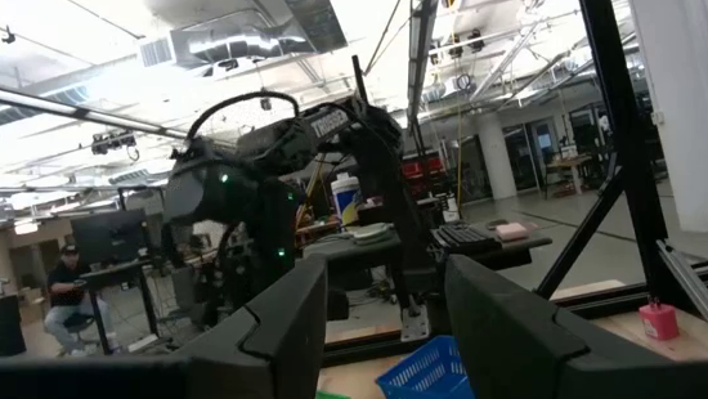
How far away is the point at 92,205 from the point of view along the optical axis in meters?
4.472

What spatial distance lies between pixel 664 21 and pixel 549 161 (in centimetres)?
176.9

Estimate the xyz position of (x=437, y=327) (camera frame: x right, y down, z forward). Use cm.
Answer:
(15.1, 23.3, 76.0)

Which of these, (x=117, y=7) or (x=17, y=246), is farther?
(x=17, y=246)

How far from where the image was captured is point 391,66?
164.40 inches

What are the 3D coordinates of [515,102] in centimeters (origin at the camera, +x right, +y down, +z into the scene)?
(173.0, -104.3, 447.3)

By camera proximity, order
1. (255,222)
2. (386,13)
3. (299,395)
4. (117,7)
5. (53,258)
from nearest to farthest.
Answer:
(299,395), (255,222), (117,7), (386,13), (53,258)

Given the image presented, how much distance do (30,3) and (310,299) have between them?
355.6 cm

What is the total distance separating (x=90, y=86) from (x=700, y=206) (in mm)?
4914

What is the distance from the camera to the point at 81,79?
3400 mm

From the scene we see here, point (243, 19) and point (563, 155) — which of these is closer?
point (243, 19)

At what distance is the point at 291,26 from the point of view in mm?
3380

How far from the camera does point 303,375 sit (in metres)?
0.074

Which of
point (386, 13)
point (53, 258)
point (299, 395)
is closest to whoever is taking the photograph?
point (299, 395)

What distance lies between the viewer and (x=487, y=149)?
4493 mm

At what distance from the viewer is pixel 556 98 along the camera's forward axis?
175.02 inches

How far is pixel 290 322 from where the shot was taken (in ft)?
0.223

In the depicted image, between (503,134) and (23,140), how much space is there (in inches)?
198.69

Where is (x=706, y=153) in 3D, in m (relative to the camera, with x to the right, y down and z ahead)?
(2.487, -0.324, 2.938)

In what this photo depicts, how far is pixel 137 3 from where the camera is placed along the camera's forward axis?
286.3 centimetres

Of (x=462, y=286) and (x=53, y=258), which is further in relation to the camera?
(x=53, y=258)

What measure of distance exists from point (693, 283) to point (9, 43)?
13.102ft

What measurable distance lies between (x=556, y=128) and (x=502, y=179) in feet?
2.606
